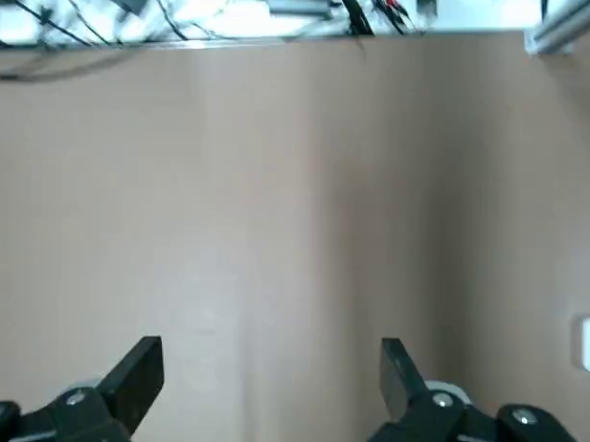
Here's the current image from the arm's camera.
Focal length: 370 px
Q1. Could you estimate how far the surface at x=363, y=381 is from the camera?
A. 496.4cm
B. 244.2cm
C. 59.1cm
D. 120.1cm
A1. C

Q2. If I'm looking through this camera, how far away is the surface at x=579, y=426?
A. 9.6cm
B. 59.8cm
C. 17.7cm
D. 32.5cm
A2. B

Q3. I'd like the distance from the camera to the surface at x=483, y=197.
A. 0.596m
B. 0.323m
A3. A

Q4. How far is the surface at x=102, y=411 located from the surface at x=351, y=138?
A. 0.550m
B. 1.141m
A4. A

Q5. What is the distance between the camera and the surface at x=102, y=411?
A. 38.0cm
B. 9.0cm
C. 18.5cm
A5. B

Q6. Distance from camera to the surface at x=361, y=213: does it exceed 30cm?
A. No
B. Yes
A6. B

